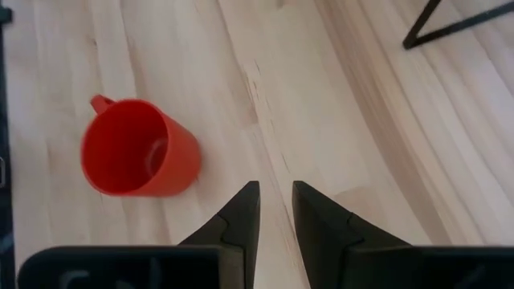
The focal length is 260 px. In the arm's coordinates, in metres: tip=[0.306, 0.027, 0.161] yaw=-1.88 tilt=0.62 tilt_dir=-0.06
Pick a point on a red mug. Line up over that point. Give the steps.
Red mug: at (137, 156)
Going straight down, the gripper lands at: (293, 202)
Error right in the picture: about -0.170 m
Error up in the picture: about 0.047 m
Picture right, in the arm's axes = (cos(yaw), sin(yaw)) = (cos(-1.88), sin(-1.88)) = (-0.304, -0.953)
Picture up, in the arm's axes = (-sin(yaw), cos(yaw)) = (0.953, -0.304)
Move = error right * picture right + error up * picture up = -0.170 * (-0.304, -0.953) + 0.047 * (0.953, -0.304) = (0.096, 0.148) m
Target = tip + move = (0.306, 0.027) + (0.096, 0.148) = (0.402, 0.175) m
Length of the move = sqrt(0.096^2 + 0.148^2) = 0.176 m
Lined up before moving (within 0.02 m)? 0.176 >= 0.02, so no
